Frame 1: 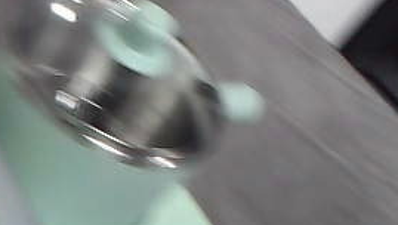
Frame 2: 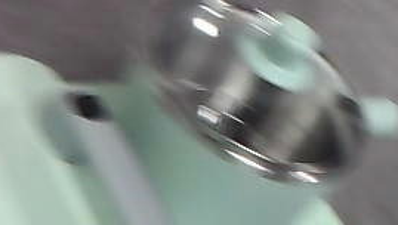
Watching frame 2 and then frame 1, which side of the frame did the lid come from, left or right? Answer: right
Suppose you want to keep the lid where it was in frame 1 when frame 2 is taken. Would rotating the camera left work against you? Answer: yes
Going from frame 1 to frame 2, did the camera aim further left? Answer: yes
